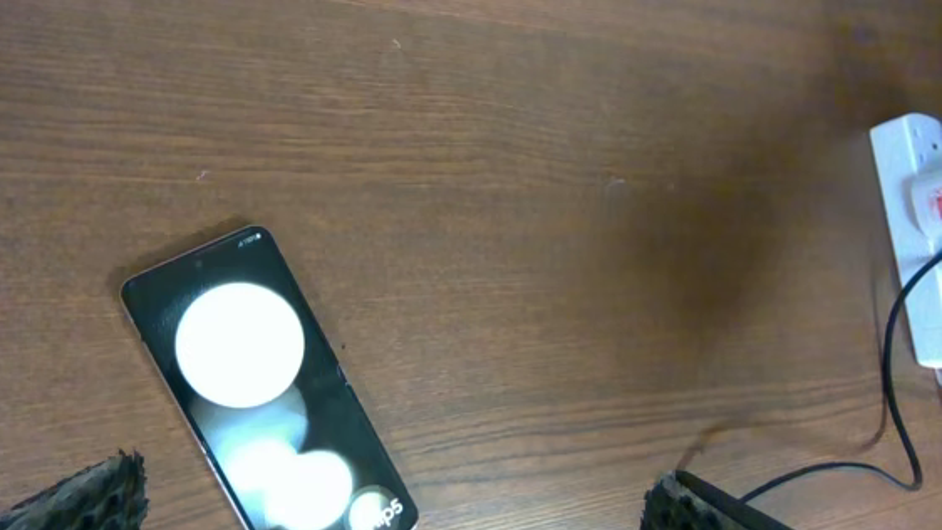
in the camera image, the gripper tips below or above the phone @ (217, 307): below
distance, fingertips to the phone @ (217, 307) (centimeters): 17.5
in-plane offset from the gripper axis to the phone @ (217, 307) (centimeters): 8.5 to the left, 3.7 down
